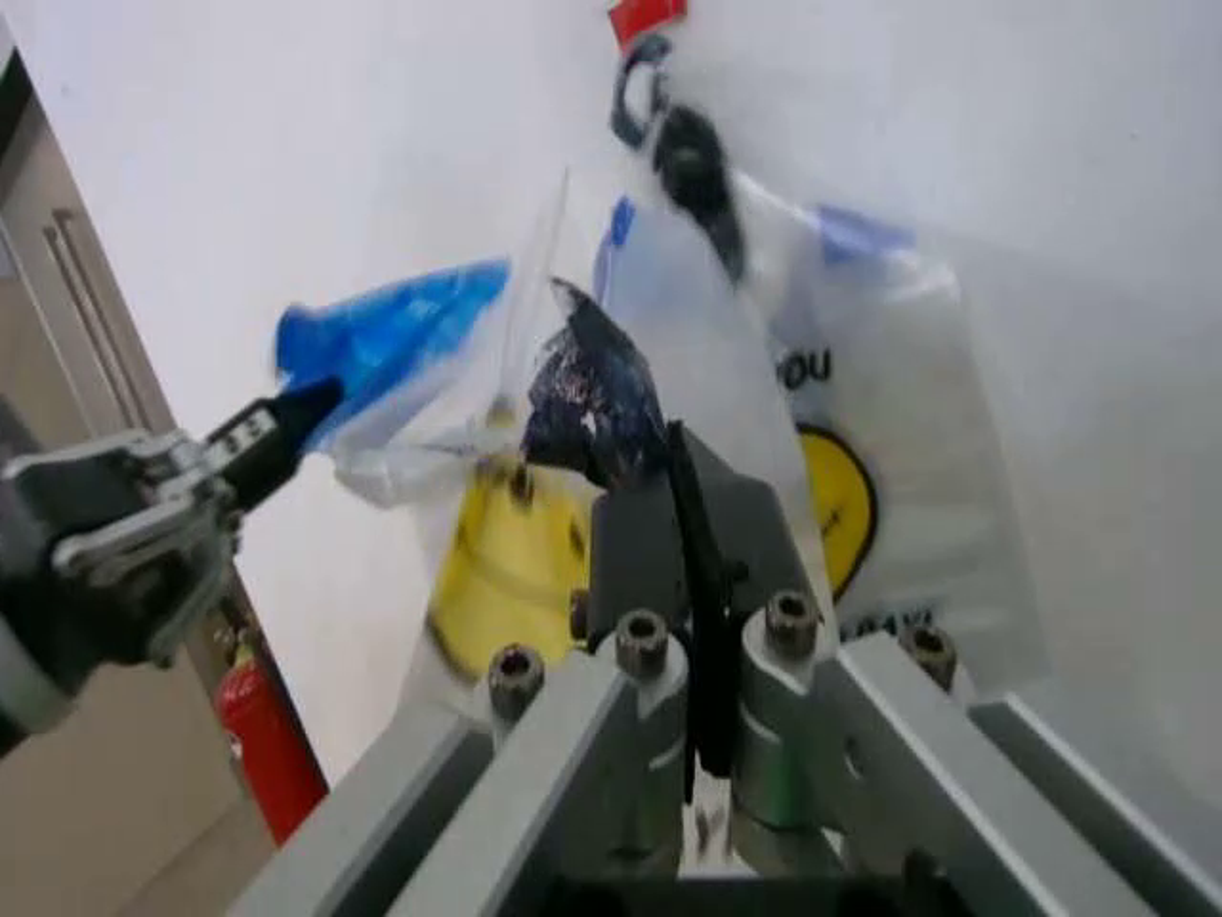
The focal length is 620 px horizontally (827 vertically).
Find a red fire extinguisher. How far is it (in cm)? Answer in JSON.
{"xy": [270, 746], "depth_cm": 90.9}
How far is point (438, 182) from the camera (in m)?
0.57
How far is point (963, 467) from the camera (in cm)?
41.0
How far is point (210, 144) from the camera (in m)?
0.69
